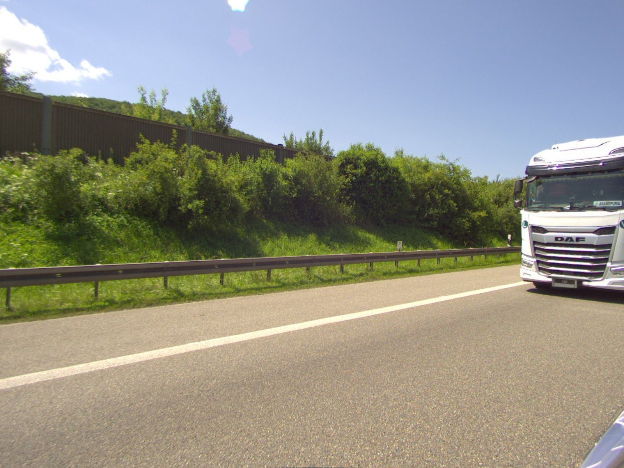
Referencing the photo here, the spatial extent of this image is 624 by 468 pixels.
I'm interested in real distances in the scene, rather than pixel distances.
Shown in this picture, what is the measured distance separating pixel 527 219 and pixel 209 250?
29.5 feet

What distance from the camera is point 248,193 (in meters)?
14.9

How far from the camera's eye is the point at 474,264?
1588cm

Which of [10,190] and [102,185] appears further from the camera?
[102,185]

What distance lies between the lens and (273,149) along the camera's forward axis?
19504 millimetres

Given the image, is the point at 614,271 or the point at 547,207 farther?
the point at 547,207

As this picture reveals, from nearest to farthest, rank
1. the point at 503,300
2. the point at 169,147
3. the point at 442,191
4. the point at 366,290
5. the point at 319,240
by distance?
the point at 503,300
the point at 366,290
the point at 169,147
the point at 319,240
the point at 442,191

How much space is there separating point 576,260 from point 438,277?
4028 mm

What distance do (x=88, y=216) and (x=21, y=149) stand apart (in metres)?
4.24

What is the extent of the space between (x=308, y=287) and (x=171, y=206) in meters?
5.57

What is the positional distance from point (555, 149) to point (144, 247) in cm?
1122

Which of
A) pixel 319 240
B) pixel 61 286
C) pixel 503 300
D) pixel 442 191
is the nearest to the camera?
pixel 61 286

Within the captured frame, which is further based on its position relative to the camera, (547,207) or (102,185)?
(102,185)

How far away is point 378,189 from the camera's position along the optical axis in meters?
19.3

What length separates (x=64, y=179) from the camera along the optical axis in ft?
33.4

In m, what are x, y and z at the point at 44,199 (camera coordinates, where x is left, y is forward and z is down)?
(6.71, 9.78, -0.84)

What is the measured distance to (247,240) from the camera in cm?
1360

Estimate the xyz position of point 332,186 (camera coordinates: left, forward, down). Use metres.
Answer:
(-0.90, 17.19, -2.04)

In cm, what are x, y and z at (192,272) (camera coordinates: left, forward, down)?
(258, 841, 80)

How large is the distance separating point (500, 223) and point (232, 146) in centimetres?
1900

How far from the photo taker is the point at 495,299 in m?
8.37

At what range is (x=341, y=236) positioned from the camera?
16828 mm

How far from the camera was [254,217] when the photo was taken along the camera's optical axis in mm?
15140
